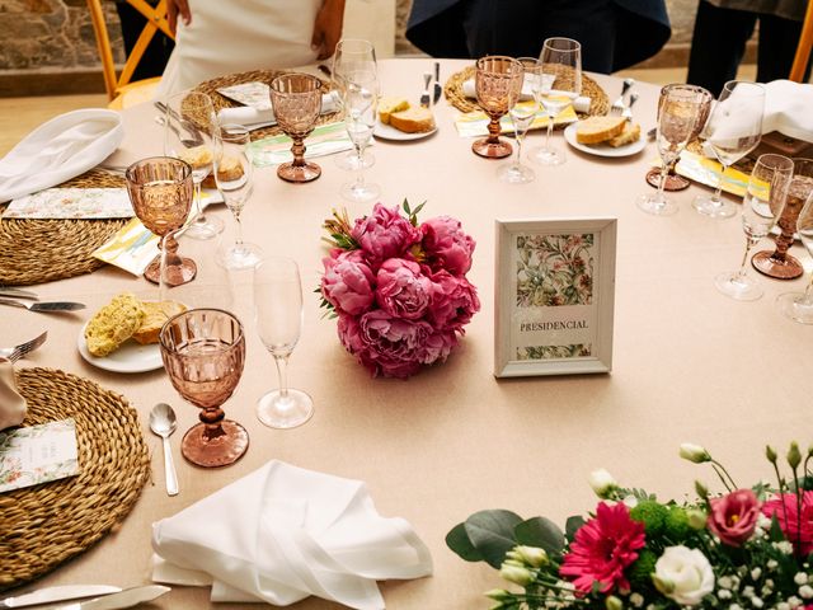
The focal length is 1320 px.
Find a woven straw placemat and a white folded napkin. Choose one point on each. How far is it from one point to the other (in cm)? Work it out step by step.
Woven straw placemat: pixel (473, 106), depth ≈ 229.8 cm
White folded napkin: pixel (529, 94), depth ≈ 223.7 cm
Offset in the image plane ≈ 9.2 cm
Depth offset = 229.8 − 223.7 = 6.1 cm
Distance = √(offset in the image plane² + depth offset²) = √(9.2² + 6.1²) = 11.0 cm
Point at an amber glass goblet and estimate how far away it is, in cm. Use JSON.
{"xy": [207, 380], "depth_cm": 143.1}
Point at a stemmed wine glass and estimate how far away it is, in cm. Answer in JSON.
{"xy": [280, 338], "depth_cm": 151.6}
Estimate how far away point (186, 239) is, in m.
1.88
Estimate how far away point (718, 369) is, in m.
1.63
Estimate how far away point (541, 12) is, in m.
2.93
